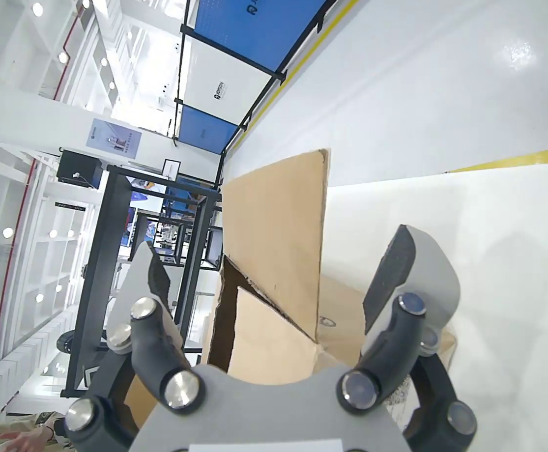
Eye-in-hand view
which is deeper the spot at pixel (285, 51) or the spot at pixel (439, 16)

spot at pixel (285, 51)

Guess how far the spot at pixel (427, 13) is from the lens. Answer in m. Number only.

1.021

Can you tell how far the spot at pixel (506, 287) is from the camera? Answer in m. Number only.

0.182

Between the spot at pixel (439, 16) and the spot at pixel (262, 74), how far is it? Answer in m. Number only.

2.170

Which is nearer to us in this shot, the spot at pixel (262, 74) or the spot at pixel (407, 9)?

spot at pixel (407, 9)

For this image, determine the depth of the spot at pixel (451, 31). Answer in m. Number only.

0.899

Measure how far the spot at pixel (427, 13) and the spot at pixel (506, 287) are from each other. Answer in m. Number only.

1.478

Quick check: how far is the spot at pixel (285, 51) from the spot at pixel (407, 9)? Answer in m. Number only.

1.541

